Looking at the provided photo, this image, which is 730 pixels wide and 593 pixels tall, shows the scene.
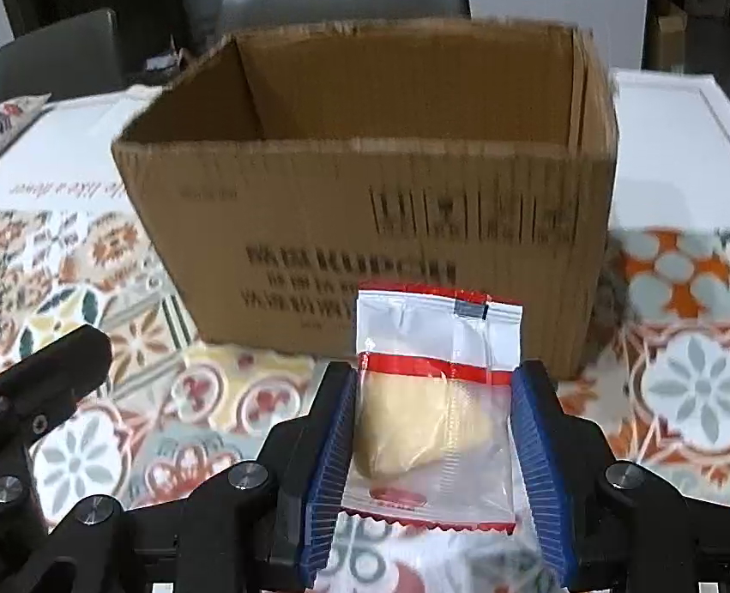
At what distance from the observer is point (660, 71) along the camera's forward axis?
118.8cm

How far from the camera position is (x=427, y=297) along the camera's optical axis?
13.8 centimetres

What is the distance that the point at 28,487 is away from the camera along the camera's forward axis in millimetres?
82

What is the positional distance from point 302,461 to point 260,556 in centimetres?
2.1

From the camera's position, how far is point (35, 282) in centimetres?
42.4

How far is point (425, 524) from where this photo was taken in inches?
4.62

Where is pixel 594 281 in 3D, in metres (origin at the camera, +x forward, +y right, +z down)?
(0.214, 0.099, -0.005)

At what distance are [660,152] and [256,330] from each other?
1.232 ft

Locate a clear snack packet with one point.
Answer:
(435, 396)

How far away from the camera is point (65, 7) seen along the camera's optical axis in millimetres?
1679

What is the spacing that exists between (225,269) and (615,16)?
130.2 cm

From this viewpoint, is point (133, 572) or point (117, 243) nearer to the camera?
point (133, 572)

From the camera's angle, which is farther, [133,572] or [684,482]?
[684,482]

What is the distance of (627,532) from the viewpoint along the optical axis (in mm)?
68

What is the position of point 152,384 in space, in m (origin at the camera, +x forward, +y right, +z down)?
(0.326, -0.140, 0.060)

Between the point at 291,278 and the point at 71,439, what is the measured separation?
195mm

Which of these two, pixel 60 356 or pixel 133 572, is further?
pixel 60 356

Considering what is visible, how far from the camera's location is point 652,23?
1.117m
